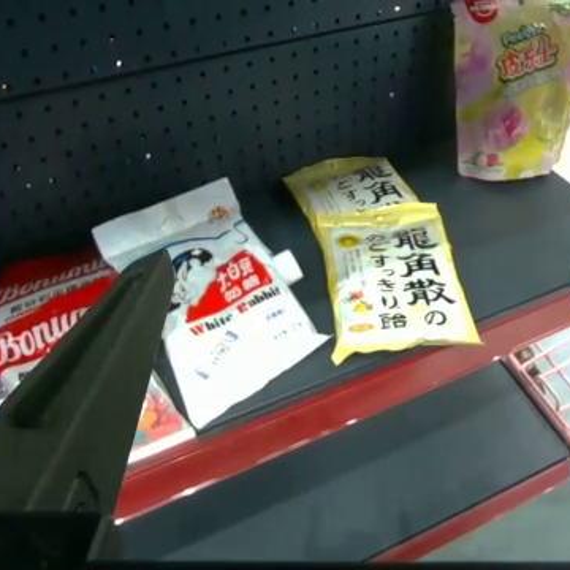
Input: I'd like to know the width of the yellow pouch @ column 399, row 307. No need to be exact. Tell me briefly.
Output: Approximately 121 millimetres.
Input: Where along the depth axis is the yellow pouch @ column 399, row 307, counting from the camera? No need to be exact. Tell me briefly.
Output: Approximately 469 millimetres.
